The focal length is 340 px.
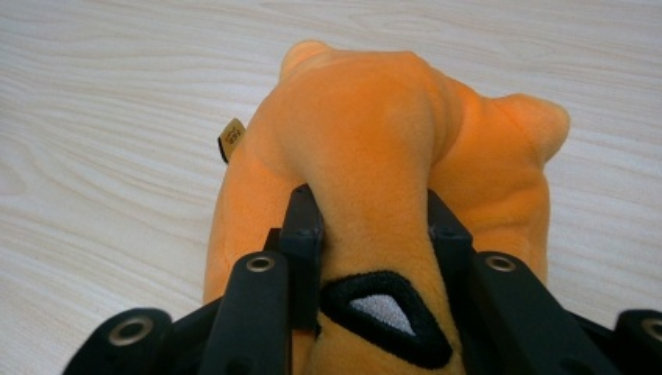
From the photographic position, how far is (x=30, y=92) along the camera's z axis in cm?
25.8

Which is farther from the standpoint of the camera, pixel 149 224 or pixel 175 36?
pixel 175 36

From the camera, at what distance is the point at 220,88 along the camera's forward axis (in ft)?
0.755

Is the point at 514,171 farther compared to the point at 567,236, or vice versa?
the point at 567,236

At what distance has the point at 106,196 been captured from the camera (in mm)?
208

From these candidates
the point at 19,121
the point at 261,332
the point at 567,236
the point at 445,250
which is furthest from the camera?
the point at 19,121

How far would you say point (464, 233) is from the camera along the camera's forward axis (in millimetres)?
75

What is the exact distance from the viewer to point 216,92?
229mm

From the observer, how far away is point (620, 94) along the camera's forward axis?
7.33 inches

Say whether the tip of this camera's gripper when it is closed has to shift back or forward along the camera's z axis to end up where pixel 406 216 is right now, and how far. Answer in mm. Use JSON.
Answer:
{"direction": "back", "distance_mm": 36}

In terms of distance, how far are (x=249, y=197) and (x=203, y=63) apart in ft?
0.554

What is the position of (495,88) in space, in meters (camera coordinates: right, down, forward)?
(0.097, -0.058, 0.199)

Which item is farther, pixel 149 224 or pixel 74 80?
pixel 74 80

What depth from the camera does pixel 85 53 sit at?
0.268 m

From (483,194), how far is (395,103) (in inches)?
1.67

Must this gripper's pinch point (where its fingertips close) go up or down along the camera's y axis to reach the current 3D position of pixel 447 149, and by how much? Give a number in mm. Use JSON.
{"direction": "up", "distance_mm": 18}

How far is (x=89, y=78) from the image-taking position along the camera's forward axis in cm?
25.4

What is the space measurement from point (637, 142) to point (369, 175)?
0.178 meters

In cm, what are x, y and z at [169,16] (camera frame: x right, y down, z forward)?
(-12.9, -13.7, 27.0)

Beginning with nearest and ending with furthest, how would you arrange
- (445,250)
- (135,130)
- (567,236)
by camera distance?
(445,250) → (567,236) → (135,130)

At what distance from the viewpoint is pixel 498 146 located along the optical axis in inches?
4.20

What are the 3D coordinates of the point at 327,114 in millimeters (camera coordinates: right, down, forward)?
(-1, -19, 89)

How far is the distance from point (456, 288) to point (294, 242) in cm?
3.7

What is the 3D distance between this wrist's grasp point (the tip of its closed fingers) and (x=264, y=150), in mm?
37

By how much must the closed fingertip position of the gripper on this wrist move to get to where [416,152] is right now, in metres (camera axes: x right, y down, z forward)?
(0.013, -0.015, -0.027)

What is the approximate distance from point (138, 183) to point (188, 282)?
0.075m

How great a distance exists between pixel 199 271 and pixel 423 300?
5.67 inches
